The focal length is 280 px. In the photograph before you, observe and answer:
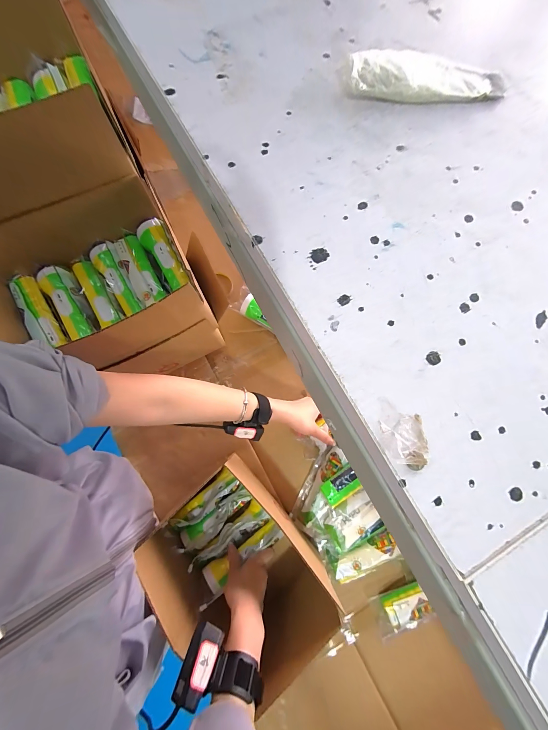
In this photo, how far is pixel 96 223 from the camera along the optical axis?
16.16 inches

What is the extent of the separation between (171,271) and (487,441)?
434mm

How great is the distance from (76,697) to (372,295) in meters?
0.336

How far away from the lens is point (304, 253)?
129 mm

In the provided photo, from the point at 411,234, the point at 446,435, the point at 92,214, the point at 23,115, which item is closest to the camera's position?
the point at 446,435

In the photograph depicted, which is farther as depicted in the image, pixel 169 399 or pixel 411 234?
pixel 169 399

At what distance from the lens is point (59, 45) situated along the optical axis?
1.107ft

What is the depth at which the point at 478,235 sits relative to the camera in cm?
13.5

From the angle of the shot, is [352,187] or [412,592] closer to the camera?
[352,187]

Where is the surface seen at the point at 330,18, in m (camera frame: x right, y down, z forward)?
(0.034, -0.209, 0.166)

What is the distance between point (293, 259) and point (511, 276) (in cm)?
10.4

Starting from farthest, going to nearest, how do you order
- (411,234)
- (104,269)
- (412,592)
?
(412,592), (104,269), (411,234)

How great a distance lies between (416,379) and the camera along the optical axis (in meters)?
0.118

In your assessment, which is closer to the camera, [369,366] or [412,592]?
[369,366]

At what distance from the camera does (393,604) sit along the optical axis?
0.518m

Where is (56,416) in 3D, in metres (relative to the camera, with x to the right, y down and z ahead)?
(-0.189, 0.045, 0.240)

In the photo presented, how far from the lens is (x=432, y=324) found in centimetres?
12.3

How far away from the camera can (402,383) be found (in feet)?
0.385

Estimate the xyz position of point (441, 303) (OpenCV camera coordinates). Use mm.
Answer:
(77, -28, 126)

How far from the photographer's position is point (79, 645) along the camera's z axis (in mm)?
210

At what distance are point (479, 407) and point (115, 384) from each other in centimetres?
33.7

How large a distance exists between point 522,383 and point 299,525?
52.4cm

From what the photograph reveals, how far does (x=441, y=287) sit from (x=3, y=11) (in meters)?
0.548
